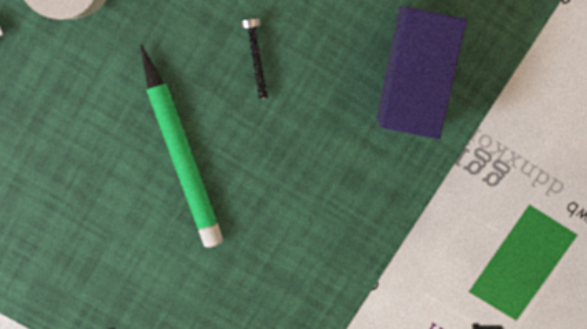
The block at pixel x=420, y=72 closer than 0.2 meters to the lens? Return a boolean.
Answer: false
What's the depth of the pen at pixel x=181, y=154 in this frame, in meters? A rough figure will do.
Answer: about 0.44 meters
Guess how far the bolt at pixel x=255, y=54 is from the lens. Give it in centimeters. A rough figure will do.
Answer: about 43 centimeters
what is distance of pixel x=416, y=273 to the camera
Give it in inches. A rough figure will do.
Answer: about 18 inches
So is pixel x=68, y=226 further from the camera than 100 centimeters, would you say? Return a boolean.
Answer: false
